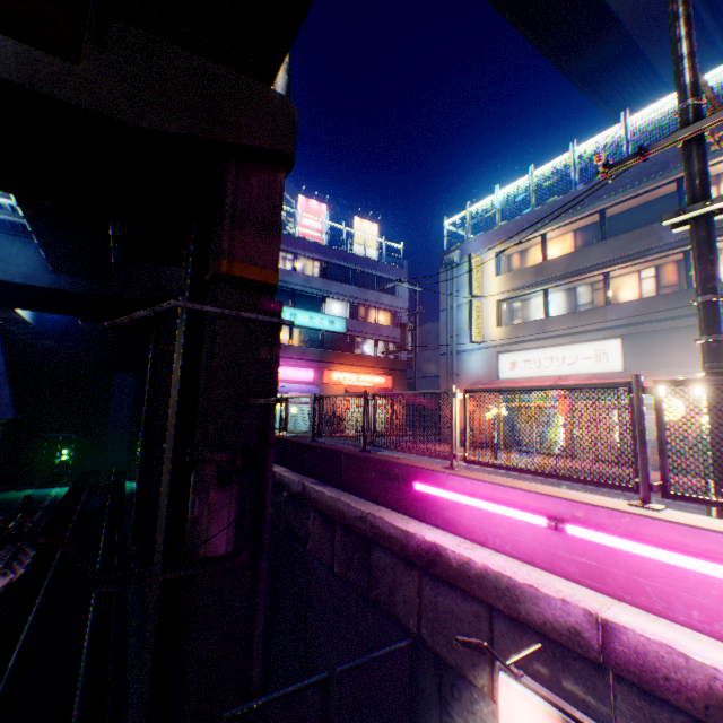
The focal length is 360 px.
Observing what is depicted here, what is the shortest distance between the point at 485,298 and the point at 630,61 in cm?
2024

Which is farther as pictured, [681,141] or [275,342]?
[275,342]

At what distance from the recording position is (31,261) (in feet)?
53.6

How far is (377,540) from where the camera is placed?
562cm

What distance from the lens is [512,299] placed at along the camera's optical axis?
20.6 metres

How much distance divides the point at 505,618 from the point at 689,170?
5.35 metres

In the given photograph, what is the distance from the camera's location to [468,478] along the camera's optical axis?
4938mm

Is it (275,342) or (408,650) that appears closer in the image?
(408,650)

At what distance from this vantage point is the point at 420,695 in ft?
15.9

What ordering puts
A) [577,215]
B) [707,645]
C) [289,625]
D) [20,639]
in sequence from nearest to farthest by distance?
[707,645]
[289,625]
[20,639]
[577,215]

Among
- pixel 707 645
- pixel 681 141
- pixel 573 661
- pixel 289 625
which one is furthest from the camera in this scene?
pixel 289 625

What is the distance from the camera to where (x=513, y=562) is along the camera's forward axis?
4.04m

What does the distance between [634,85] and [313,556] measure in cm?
3713

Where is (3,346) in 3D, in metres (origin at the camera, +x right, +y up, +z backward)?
(-39.07, 1.67, -39.50)

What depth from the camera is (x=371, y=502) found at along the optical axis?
6.51 metres

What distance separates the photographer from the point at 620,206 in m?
16.3

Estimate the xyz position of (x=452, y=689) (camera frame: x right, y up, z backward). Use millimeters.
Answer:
(1107, -3997, -4402)

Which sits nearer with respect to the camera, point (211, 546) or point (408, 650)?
point (408, 650)

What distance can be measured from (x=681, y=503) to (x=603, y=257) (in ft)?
36.5

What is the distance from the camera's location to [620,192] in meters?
15.8

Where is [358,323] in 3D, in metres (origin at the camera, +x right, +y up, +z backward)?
(-0.25, 3.34, -31.91)

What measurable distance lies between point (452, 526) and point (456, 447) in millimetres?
1217

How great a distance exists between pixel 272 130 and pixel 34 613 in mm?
20729
